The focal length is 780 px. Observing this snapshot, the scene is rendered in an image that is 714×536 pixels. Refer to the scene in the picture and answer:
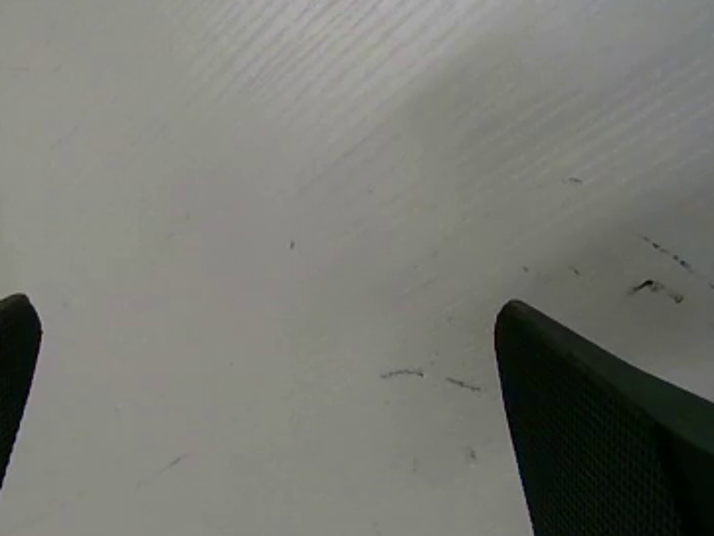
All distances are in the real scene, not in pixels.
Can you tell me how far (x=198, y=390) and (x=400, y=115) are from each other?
13.8 cm

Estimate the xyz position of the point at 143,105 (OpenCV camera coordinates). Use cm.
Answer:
(-7.7, -5.9, 27.3)

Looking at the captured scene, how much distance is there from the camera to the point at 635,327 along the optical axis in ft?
0.78

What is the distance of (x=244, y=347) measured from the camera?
0.953ft

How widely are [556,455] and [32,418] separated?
0.947ft

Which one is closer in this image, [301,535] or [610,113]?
[610,113]

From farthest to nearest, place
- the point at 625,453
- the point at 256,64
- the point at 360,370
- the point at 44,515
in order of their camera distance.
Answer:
1. the point at 44,515
2. the point at 360,370
3. the point at 256,64
4. the point at 625,453

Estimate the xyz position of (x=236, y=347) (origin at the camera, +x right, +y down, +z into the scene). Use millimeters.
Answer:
(-46, 30, 292)

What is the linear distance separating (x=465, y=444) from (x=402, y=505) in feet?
0.12

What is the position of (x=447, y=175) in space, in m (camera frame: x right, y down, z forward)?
(0.028, -0.029, 0.243)

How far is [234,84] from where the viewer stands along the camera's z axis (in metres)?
0.26

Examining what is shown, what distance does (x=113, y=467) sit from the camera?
0.34 meters

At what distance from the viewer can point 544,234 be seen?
0.781 feet

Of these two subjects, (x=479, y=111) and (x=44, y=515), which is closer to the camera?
(x=479, y=111)

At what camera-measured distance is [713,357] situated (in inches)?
9.15

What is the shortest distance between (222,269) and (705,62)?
0.17 metres

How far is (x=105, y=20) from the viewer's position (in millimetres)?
268

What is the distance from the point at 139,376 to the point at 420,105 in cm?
16.2

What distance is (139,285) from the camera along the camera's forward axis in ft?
0.98

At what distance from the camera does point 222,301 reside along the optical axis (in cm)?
28.7

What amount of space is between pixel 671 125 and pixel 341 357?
5.13 inches

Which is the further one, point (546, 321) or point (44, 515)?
point (44, 515)

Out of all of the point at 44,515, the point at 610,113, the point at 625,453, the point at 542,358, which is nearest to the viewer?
the point at 625,453
